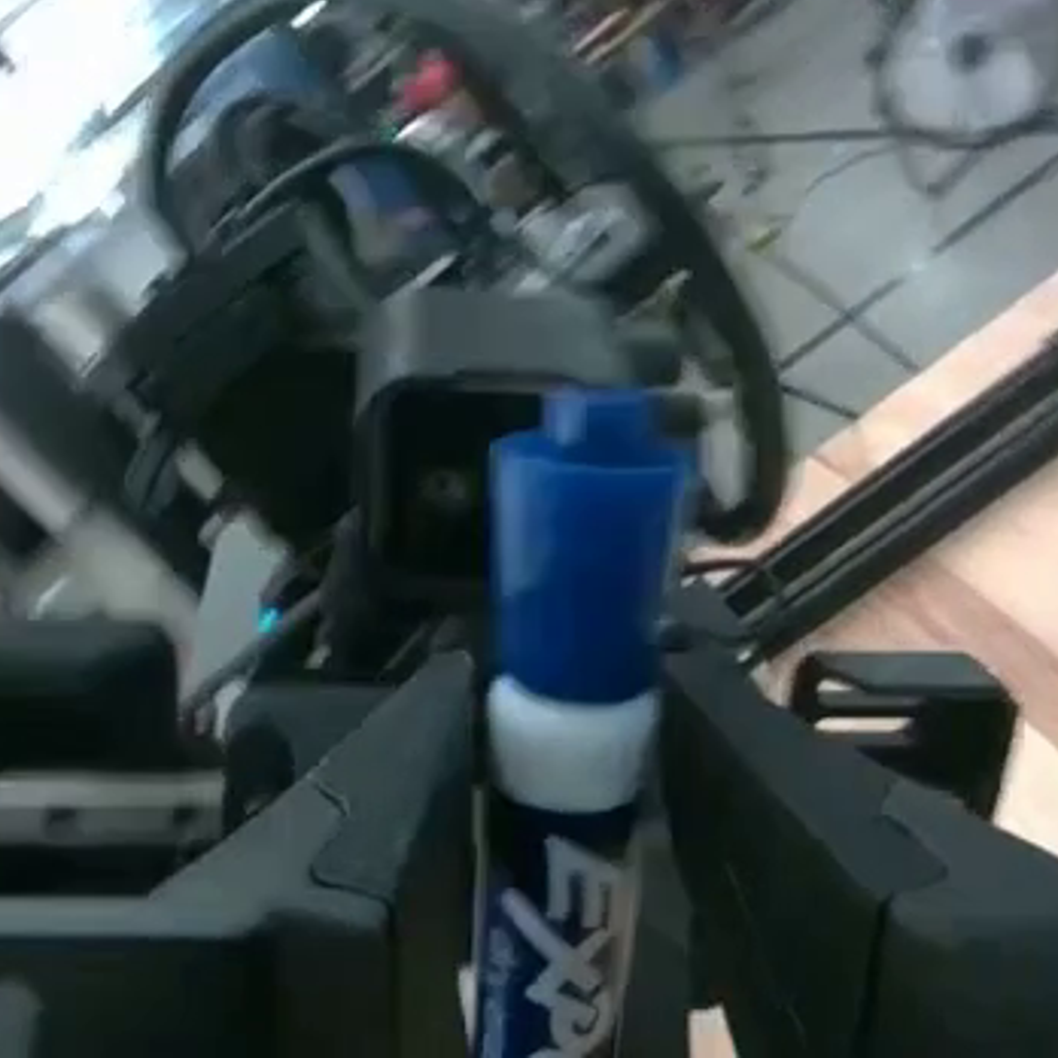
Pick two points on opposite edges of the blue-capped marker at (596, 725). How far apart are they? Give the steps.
Actual size ≈ 1.6 cm
Edges: (488, 722), (655, 728)
Apparent size = √((655 − 488)² + (728 − 722)²) = 167 px
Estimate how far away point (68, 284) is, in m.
4.01
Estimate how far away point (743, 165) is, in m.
4.08
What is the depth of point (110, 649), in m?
0.16
